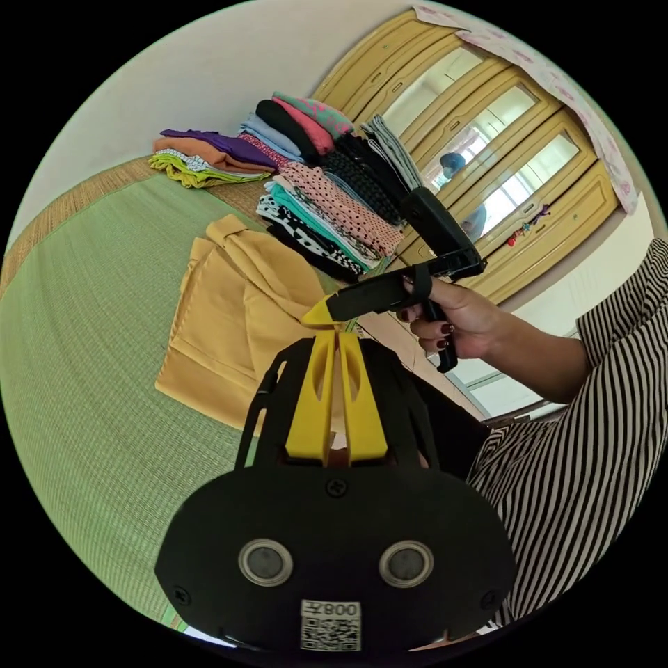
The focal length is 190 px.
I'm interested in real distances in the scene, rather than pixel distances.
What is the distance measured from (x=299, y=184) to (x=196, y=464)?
530 mm

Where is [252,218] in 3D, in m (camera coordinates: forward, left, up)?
(0.397, 0.209, 0.295)

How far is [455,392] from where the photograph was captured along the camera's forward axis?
1.634 m

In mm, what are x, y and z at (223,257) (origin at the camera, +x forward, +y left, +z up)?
(272, 190, 135)

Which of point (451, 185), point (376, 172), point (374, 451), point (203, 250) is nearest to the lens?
point (374, 451)

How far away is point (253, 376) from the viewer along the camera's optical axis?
0.759ft

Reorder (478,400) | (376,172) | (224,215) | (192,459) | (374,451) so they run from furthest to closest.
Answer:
1. (478,400)
2. (376,172)
3. (224,215)
4. (192,459)
5. (374,451)

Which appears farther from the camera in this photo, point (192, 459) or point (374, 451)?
point (192, 459)

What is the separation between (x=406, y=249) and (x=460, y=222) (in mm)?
364

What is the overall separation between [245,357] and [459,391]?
6.569ft

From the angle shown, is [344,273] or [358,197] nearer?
[344,273]

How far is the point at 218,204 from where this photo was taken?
356mm

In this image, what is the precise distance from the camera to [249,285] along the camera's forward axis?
10.54 inches

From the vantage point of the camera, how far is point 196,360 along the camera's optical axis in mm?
203

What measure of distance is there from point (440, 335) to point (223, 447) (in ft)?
0.874

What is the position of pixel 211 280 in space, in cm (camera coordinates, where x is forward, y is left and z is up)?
(25.0, 19.0, 8.9)

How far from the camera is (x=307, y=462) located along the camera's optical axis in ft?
0.198

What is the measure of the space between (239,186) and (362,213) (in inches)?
15.01

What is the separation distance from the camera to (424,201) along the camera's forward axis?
0.154 meters

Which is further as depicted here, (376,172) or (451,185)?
(451,185)

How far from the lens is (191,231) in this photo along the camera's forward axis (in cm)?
28.7

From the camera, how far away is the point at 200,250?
0.845 feet

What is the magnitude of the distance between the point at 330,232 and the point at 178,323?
0.350m
